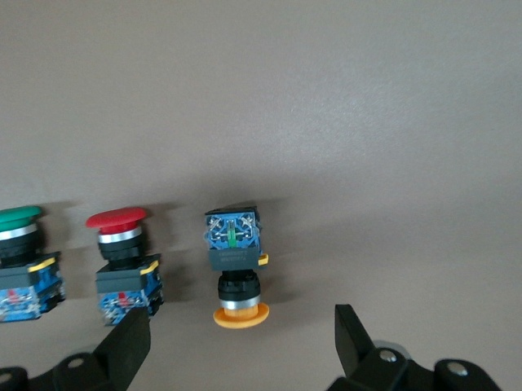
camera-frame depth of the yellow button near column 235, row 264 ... 21.6 centimeters.
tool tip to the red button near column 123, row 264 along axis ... 6.2 centimeters.
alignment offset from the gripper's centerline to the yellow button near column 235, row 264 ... Left 0.8 centimeters and up 0.8 centimeters.
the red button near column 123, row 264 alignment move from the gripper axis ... Left 8.8 centimeters and up 0.4 centimeters.
